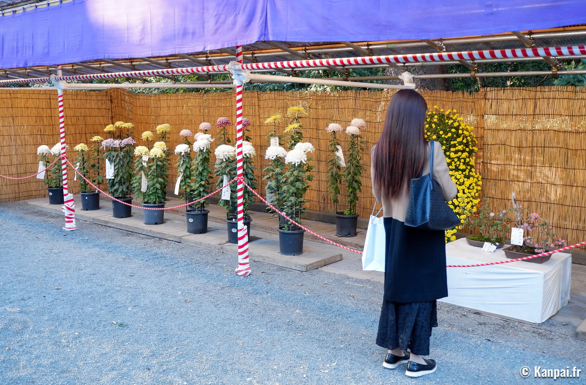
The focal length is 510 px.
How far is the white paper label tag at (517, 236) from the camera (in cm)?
424.6
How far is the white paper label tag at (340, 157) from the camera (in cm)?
671.1
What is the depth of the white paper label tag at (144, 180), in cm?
760.5
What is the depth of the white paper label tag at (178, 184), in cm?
716.0
